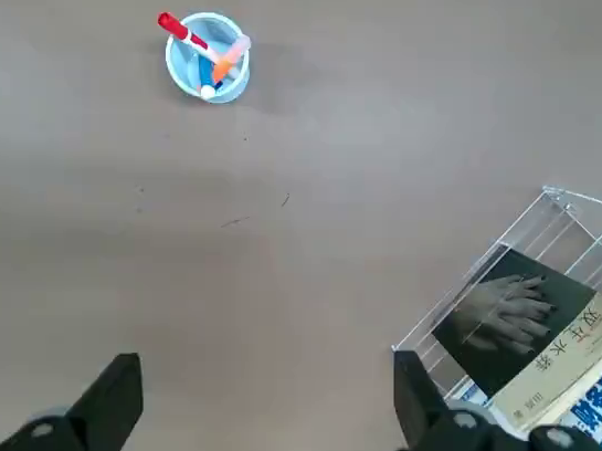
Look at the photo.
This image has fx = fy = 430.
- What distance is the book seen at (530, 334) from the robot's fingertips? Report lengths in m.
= 0.44
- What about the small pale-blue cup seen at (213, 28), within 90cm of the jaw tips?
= Yes.
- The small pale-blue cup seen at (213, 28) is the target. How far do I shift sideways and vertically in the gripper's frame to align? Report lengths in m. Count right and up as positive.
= (-0.09, 0.21)
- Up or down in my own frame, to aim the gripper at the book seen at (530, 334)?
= down
